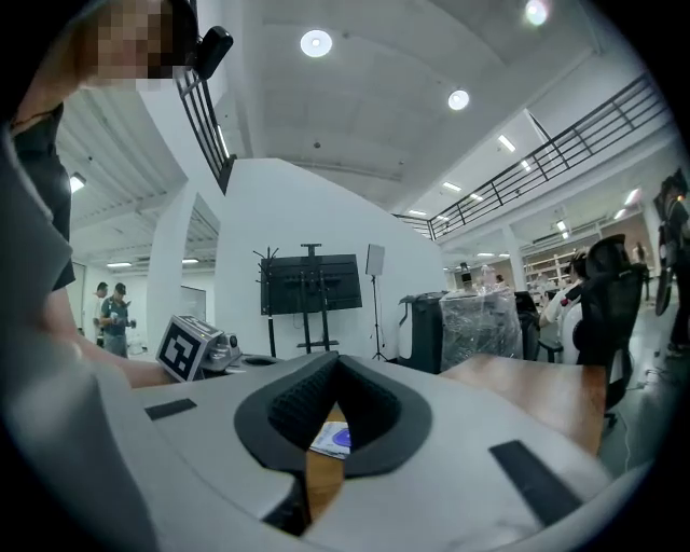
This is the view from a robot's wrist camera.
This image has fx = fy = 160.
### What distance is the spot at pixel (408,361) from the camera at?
6.1 ft

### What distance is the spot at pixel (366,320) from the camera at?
7.3 ft

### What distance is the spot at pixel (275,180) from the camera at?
7.7 ft

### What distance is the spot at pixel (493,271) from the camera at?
3.6 ft

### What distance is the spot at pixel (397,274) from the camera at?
8.4 ft

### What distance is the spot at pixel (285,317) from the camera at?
6.3 ft

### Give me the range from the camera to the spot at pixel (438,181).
16.0 ft

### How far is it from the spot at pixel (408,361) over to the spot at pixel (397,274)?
4.3 ft

